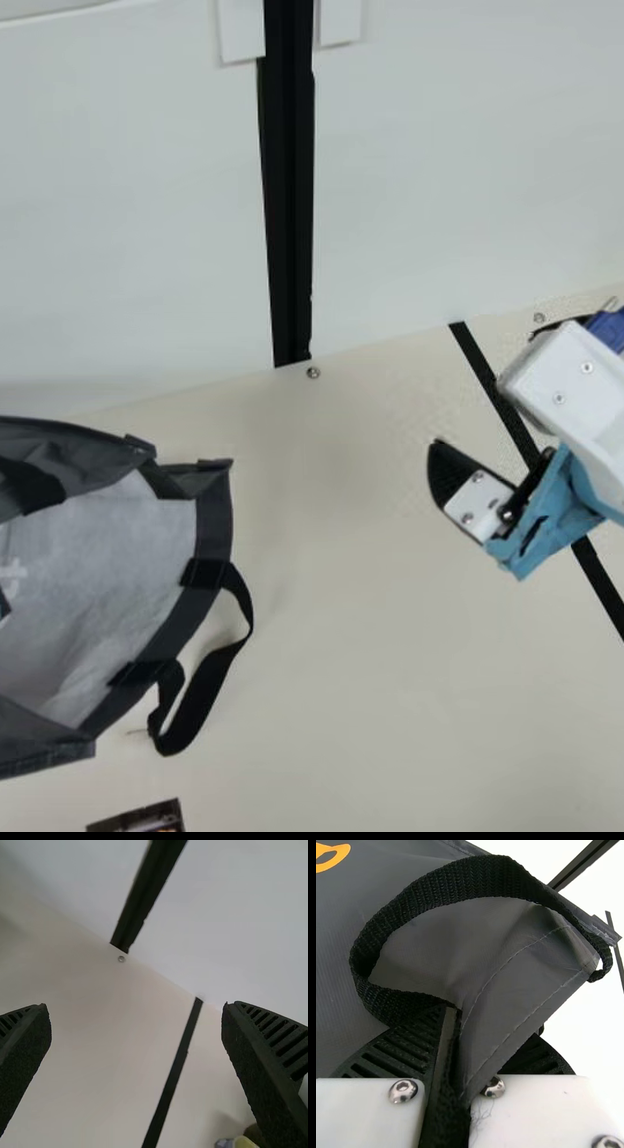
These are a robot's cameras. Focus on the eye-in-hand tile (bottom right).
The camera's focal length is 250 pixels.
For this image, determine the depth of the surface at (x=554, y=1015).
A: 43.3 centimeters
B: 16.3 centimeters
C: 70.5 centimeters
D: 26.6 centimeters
A
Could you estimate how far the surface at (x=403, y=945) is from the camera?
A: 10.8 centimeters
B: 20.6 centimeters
B
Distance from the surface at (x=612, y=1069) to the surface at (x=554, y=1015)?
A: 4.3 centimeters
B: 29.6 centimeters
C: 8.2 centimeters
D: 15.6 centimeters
D
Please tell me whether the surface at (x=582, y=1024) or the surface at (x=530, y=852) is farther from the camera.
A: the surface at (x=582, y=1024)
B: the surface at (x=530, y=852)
A
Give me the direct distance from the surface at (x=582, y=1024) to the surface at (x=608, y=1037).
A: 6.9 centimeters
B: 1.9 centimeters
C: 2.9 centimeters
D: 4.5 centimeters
A
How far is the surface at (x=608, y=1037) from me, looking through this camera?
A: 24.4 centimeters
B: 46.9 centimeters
B
